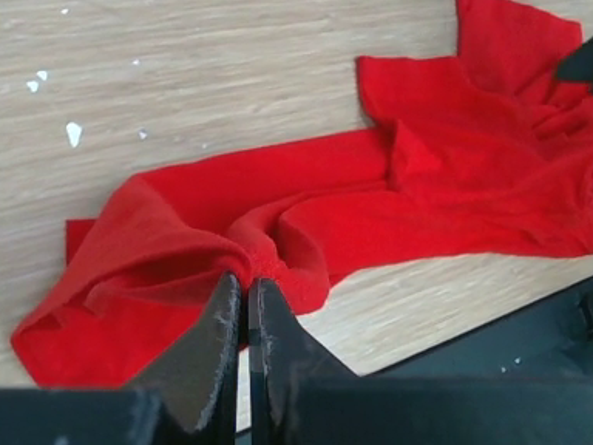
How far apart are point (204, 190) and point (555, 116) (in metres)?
0.352

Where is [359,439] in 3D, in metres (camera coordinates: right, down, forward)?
(0.003, 0.012, 0.033)

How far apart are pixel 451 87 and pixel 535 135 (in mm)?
90

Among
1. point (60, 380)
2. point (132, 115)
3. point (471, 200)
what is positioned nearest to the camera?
point (60, 380)

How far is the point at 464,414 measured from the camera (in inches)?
1.34

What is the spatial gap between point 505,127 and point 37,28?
38.8cm

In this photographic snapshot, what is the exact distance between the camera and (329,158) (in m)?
0.462

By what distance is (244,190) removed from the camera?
0.425 meters

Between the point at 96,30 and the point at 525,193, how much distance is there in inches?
14.66

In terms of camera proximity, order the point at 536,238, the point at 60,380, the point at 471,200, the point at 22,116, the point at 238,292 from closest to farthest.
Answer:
the point at 238,292 → the point at 60,380 → the point at 22,116 → the point at 471,200 → the point at 536,238

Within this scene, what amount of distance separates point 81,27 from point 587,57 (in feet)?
1.159

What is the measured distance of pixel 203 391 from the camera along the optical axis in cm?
7.7

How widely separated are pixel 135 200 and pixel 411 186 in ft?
0.708

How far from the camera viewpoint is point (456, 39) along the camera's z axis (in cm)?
56.7

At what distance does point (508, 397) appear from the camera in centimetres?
3.5

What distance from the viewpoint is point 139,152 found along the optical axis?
0.414 m

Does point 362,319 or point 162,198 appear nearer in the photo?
point 162,198

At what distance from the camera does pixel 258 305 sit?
0.118 metres

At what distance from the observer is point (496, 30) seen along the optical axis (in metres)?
0.586

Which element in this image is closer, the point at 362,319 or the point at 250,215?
the point at 250,215

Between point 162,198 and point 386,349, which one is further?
point 386,349

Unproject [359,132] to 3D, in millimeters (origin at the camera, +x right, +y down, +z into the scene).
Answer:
(49, -72, 486)

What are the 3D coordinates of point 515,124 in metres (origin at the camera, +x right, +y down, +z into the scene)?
(0.191, -0.086, 0.541)
